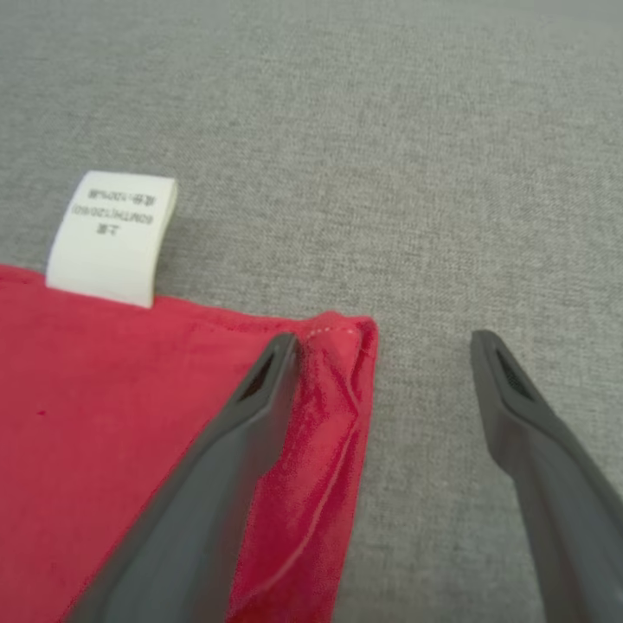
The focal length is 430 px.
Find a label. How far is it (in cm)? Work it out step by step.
Location: (113, 238)
Edge pixels: (97, 296), (125, 173)
Span in pixels = sqrt((125 - 97)^2 + (296 - 173)^2) = 126 px
Real span ≈ 3.1 cm
Distance = focal length * real span / span in pixels = 430 * 3.1 / 126 = 10.6 cm
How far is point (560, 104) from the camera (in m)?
0.16
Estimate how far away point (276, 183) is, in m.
0.13
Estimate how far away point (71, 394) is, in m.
0.10
